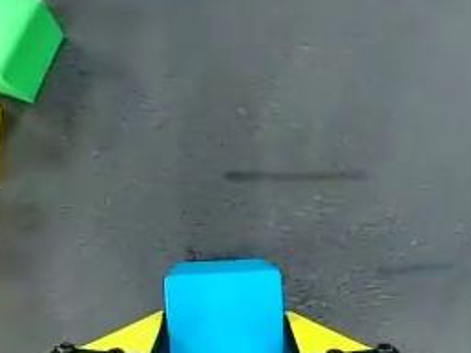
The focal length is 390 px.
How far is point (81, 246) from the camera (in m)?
0.127
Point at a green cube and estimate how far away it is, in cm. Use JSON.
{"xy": [2, 48], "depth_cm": 10.3}
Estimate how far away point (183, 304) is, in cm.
9.4
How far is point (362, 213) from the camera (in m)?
0.137
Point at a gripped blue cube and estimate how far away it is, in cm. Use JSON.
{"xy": [225, 304], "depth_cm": 9.5}
